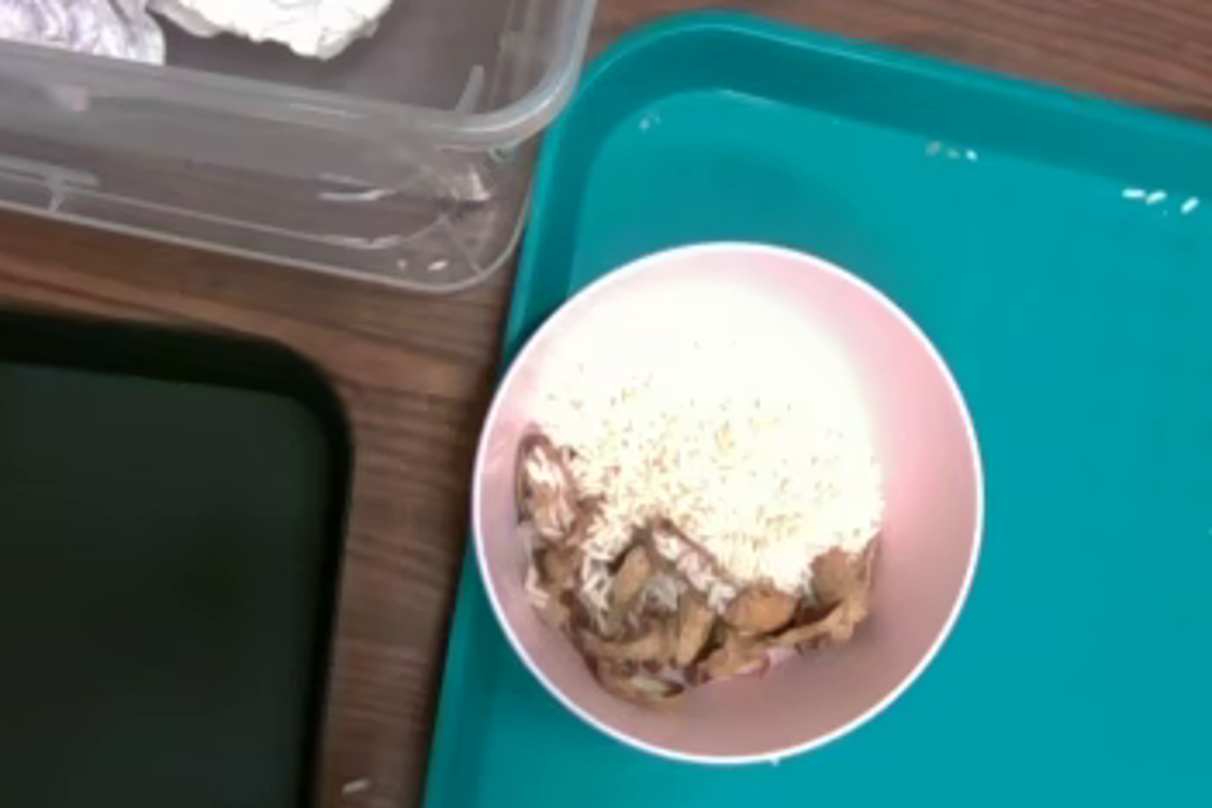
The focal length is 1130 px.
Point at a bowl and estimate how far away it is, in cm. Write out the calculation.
Pixel: (771, 716)
Edges: (728, 243), (728, 761)
Size in the image = 761 - 243 = 518 px
Real size ≈ 12.1 cm
Distance = focal length × real size / size in the image = 1130 × 12.1 / 518 = 26.4 cm
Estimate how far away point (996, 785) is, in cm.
31.8
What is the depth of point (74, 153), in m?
0.277
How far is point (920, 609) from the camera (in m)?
0.276
